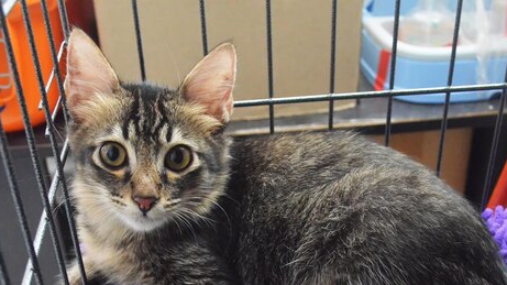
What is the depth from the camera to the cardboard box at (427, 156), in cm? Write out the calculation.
Edge pixels: (368, 136), (472, 136)
Actual size parallel to the image plane ≈ 9.7 cm
Size in pixels = 472 - 368 = 104 px
Focal length ≈ 720 px
Depth = focal length * actual size / size in pixels = 720 * 9.7 / 104 = 67.2 cm
